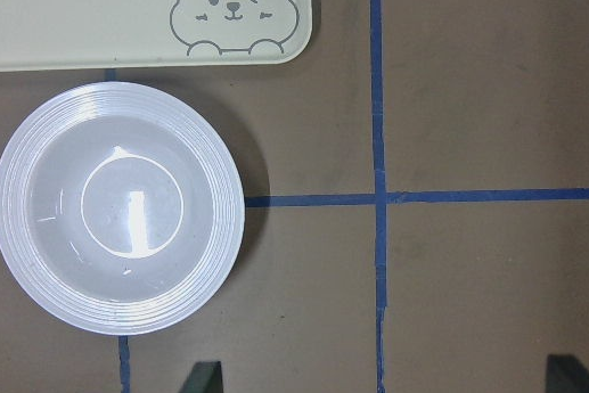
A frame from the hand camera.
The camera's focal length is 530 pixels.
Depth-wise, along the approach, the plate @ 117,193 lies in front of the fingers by 32.8 centimeters.
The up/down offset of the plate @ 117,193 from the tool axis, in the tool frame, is 1.5 centimeters up.
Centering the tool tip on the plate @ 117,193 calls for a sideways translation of 21.9 centimeters to the left.
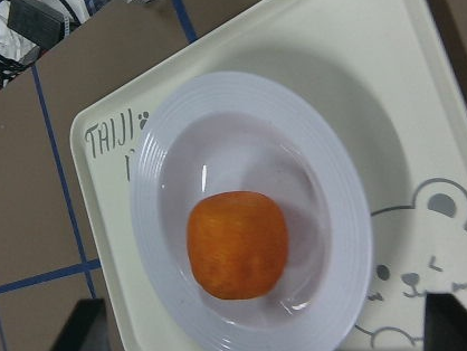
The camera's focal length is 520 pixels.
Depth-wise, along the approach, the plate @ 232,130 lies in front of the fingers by 25.7 centimeters.
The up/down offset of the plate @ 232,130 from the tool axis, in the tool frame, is 2.6 centimeters up.
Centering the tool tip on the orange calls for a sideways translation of 0.4 centimeters to the left.
